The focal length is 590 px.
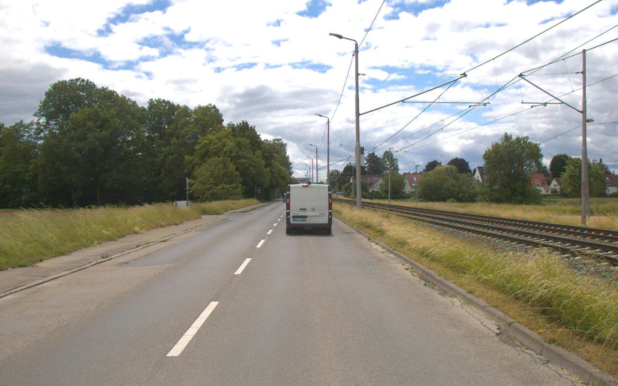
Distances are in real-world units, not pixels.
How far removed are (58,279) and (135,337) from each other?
6.28 meters

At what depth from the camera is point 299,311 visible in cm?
812

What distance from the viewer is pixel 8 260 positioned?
44.9ft

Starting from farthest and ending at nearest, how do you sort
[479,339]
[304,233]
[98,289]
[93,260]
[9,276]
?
[304,233], [93,260], [9,276], [98,289], [479,339]

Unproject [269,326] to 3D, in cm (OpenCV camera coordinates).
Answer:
(-47, 152, 706)

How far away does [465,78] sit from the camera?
29.6 meters

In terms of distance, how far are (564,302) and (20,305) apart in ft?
25.7

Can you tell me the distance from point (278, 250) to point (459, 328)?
33.6 ft

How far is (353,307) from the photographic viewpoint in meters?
8.35

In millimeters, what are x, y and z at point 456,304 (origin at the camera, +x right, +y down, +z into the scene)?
(2166, 1559, 8689)

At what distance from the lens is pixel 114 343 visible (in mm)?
6452

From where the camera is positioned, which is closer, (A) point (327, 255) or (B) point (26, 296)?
(B) point (26, 296)

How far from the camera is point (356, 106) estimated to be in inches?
1165

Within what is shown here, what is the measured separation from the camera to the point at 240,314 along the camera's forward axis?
787 centimetres

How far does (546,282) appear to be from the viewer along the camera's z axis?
232 inches

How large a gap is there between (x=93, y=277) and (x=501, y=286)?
8.10 m

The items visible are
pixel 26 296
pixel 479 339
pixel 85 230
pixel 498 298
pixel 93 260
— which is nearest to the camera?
pixel 479 339

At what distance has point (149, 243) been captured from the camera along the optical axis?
2009 cm

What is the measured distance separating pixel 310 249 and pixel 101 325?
33.5 feet

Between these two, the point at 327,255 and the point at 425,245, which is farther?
the point at 327,255

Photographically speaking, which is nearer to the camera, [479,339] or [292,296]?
[479,339]

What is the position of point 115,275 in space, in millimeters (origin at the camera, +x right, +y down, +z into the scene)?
(-4071, 1659, 12508)

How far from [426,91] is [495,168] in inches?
1964
